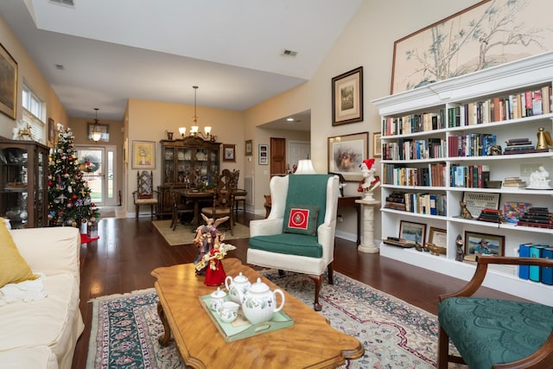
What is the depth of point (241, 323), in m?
1.237
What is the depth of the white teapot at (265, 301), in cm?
124.7
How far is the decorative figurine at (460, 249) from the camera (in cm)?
316.0
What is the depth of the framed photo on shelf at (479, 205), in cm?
313.7
